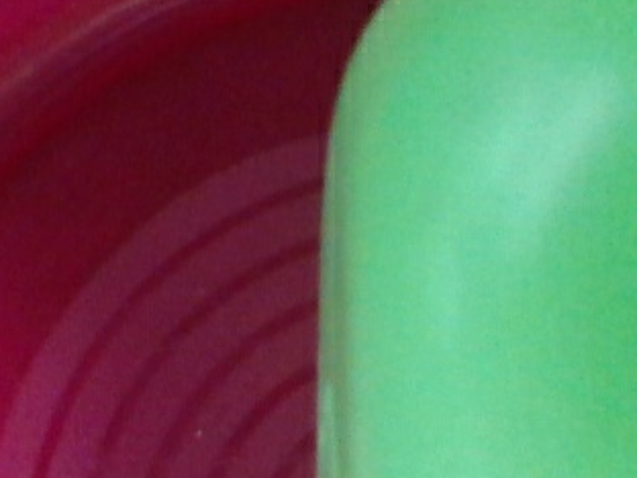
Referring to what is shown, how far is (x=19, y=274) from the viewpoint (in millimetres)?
153

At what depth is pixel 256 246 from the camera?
0.154 m

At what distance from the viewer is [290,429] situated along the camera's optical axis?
0.154 m

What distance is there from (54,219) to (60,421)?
0.082 feet

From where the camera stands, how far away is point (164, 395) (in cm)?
15.4

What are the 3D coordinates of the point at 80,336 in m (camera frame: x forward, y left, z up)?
(0.153, 0.029, -0.012)

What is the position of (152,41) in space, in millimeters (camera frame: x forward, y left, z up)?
(150, 20, 24)

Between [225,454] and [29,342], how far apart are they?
0.092 feet

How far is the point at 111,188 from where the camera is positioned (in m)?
0.153

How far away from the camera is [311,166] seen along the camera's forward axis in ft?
0.504

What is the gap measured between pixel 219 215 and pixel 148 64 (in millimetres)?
20

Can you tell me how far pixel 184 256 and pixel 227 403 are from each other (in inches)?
0.75

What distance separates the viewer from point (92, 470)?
15.4 cm

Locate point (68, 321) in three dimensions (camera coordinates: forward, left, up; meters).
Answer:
(0.153, 0.031, -0.010)

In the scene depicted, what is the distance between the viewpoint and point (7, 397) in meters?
0.153

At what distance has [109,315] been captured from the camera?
0.504 ft

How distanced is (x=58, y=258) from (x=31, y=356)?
0.041ft

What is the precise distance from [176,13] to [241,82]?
1.2 centimetres
